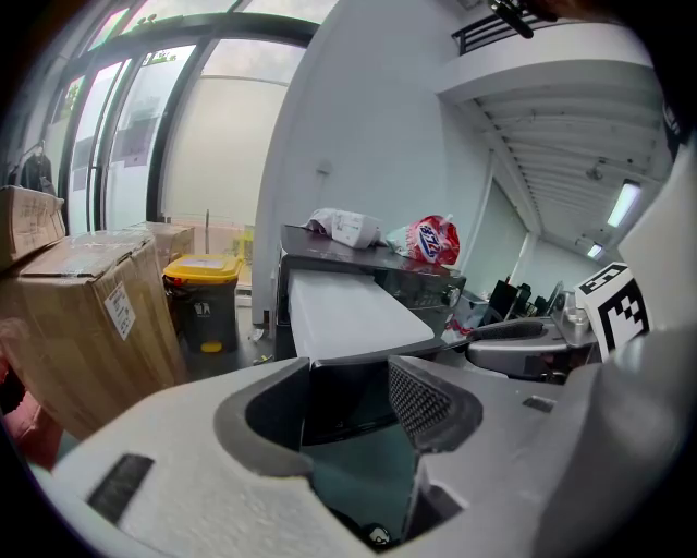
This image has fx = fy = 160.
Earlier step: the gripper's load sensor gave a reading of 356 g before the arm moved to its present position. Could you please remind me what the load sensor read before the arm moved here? The load sensor read 356 g before the arm moved.
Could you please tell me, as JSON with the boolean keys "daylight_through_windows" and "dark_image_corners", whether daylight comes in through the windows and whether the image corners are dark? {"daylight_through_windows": true, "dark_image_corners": true}
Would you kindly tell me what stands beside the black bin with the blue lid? The black bin's lid is actually yellow, and cardboard boxes stand beside it.
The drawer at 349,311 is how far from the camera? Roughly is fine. 7 in
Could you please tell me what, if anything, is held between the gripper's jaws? Nothing; the jaws are apart.
